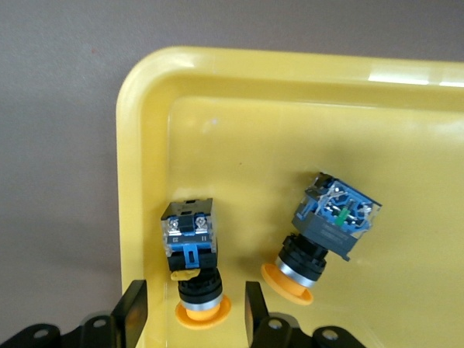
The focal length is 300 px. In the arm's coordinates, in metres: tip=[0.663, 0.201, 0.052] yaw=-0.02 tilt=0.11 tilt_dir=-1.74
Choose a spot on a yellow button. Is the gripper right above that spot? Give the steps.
Yellow button: pixel (192, 257)
Going straight down, the gripper lands at: (200, 275)
Gap right in the image ~ -0.004 m
Gap up in the image ~ 0.013 m
Image right, in the arm's axes = (cos(yaw), sin(yaw)) = (cos(-0.02), sin(-0.02)) = (1.000, -0.020)
Image up, in the arm's axes = (-sin(yaw), cos(yaw)) = (0.020, 1.000)
Move = gap right * image right + gap up * image up = -0.004 * (1.000, -0.020) + 0.013 * (0.020, 1.000) = (-0.004, 0.013) m
New position = tip + move = (0.663, 0.201) + (-0.004, 0.013) = (0.659, 0.214) m
Distance to move = sqrt((-0.004)**2 + 0.013**2) = 0.014 m
Lined up (within 0.02 m)? 0.014 < 0.02, so yes
